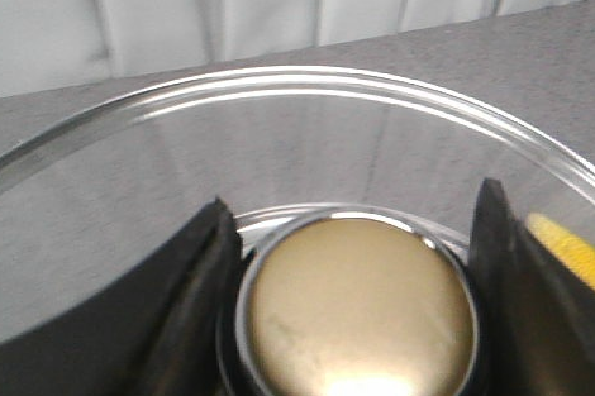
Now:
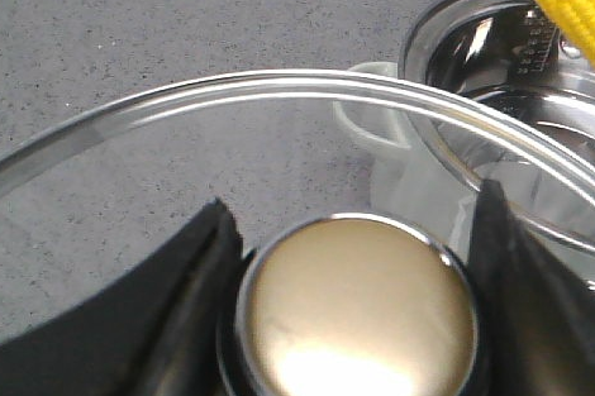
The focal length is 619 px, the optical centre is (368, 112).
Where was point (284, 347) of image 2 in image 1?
moved
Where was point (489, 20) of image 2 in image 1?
hidden
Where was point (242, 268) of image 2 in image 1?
on the gripper
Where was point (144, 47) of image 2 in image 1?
out of view
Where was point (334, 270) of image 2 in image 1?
moved
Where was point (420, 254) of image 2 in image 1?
moved
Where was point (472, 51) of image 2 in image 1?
hidden
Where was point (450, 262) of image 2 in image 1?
moved
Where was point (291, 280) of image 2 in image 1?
moved
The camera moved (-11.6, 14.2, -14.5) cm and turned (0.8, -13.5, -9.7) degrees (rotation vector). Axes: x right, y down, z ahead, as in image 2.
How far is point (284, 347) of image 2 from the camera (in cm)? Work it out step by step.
In image 1: it moved, so can't triangulate
Estimated depth ≈ 9.2 cm
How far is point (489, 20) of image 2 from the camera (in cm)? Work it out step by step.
In image 1: hidden, so can't triangulate
Estimated depth ≈ 42.2 cm
